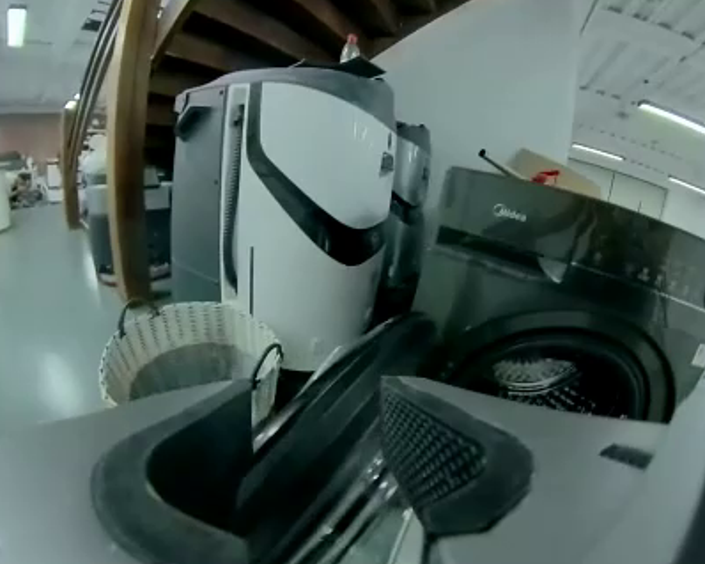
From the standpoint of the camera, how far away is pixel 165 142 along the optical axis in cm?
131.8

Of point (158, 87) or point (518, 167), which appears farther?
point (518, 167)

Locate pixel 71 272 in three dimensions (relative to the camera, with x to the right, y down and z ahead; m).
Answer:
(-1.868, -0.007, 1.238)

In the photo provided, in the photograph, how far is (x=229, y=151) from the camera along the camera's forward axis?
0.581 m

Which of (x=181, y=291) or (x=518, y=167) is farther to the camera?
(x=518, y=167)

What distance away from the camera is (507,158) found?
4.738 ft

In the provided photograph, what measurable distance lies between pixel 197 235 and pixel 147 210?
2.861ft

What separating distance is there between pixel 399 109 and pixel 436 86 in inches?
11.04

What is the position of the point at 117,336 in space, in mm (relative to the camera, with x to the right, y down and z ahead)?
(-531, 141, 480)

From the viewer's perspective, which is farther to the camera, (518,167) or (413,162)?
(518,167)

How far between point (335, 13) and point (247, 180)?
1310 mm

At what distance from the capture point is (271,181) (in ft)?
1.907

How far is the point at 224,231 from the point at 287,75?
42.8cm

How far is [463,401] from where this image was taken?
0.241 feet

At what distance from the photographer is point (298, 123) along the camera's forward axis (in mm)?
532

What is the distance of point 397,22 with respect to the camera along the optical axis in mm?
1257

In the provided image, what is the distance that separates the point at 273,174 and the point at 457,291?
0.469 m

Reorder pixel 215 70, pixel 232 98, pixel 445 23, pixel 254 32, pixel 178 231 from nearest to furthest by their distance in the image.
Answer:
pixel 232 98 → pixel 178 231 → pixel 254 32 → pixel 215 70 → pixel 445 23

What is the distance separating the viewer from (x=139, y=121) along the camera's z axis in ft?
2.750

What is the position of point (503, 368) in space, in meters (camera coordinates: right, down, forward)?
(0.474, 0.274, 0.790)

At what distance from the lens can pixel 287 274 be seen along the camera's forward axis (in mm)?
647

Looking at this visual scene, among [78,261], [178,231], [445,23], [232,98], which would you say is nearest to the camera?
[232,98]

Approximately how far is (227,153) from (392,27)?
1529mm
